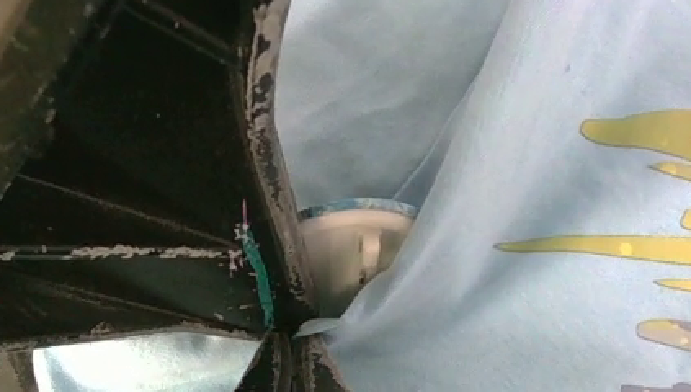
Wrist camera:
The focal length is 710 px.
depth of pixel 528,221
A) 17.5 cm B) 8.1 cm
A
Work out how far pixel 260,4 is from pixel 660,240.
A) 13.1 cm B) 8.6 cm
A
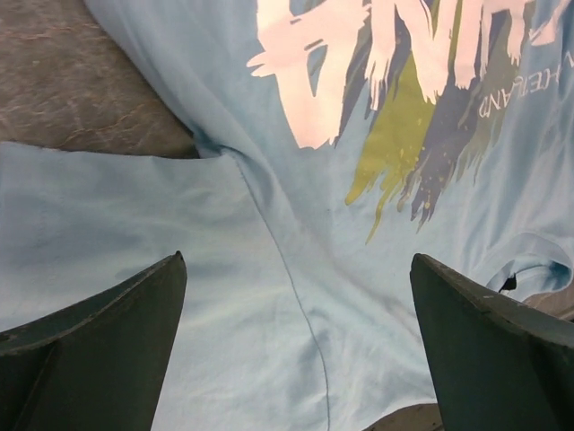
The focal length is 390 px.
depth of pixel 552,142
A) 16.7 cm B) 36.0 cm C) 77.4 cm
B
Work out how far pixel 546,59 is from pixel 431,387.
A) 30.1 cm B) 13.9 cm
A
